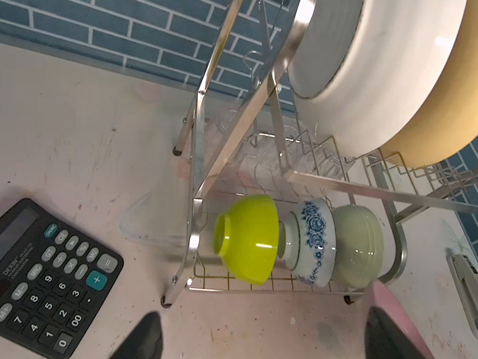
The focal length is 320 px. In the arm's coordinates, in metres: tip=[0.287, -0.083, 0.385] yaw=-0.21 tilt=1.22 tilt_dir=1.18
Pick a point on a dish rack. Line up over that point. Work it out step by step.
Dish rack: pixel (304, 14)
Spot straight below the gripper: below the image
Offset right in the image ≈ 0.029 m
Offset up in the image ≈ 0.168 m
Image right, in the arm's axes = (cos(yaw), sin(yaw)) = (cos(-0.21), sin(-0.21)) = (0.978, -0.208)
Image up, in the arm's axes = (-sin(yaw), cos(yaw)) = (0.208, 0.978)
Move = offset right × image right + offset up × image up = 0.029 × (0.978, -0.208) + 0.168 × (0.208, 0.978) = (0.063, 0.158) m
Goal = tip + move = (0.287, -0.083) + (0.063, 0.158) = (0.350, 0.075) m
Distance to move = √(0.063² + 0.158²) = 0.170 m
Lined up before the move (within 0.02 m)? 0.170 ≥ 0.02, so no
